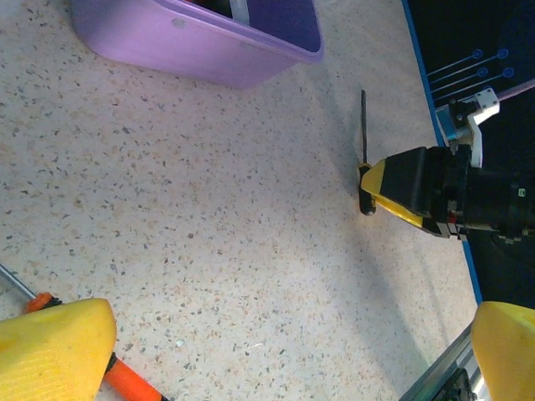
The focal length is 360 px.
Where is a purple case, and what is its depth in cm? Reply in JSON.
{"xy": [133, 23], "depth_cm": 17.9}
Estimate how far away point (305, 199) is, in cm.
32.3
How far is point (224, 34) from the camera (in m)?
0.195
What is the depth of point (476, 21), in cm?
67.2
